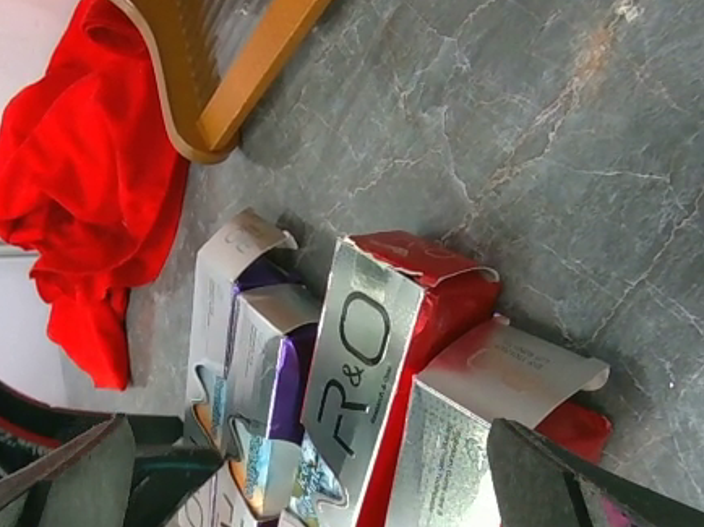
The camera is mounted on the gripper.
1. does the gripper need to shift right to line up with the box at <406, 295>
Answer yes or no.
Yes
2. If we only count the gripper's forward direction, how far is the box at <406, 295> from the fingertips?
6.7 centimeters
